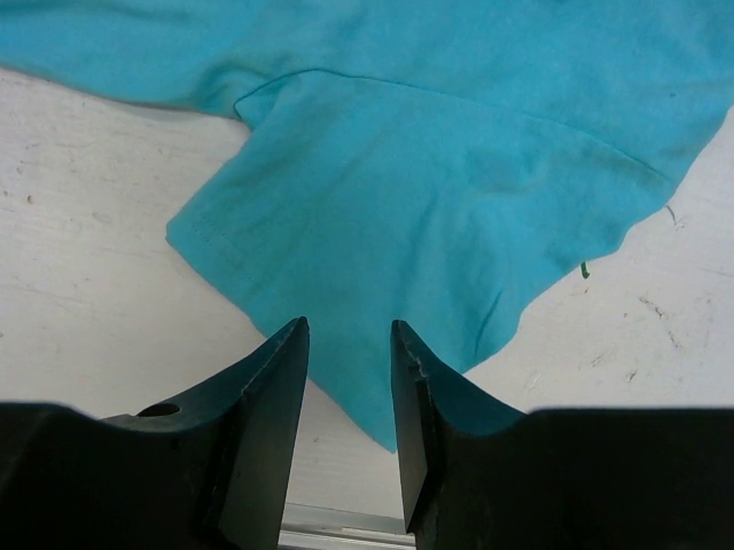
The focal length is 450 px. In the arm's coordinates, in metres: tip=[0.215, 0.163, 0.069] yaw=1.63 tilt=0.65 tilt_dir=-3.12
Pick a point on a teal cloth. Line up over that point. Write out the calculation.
Teal cloth: pixel (447, 151)
Going straight down, the gripper lands at: (350, 290)
Gap right in the image ≈ 0.041 m
Gap up in the image ≈ 0.060 m
Image right, in the arm's axes = (cos(yaw), sin(yaw)) = (cos(1.63), sin(1.63)) = (-0.059, 0.998)
Image up, in the arm's axes = (-sin(yaw), cos(yaw)) = (-0.998, -0.059)
Move = gap right × image right + gap up × image up = 0.041 × (-0.059, 0.998) + 0.060 × (-0.998, -0.059) = (-0.062, 0.037) m
Goal = tip + move = (0.215, 0.163) + (-0.062, 0.037) = (0.153, 0.200) m
Distance to move = √((-0.062)² + 0.037²) = 0.072 m
Lined up before the move (within 0.02 m)? 0.072 ≥ 0.02, so no
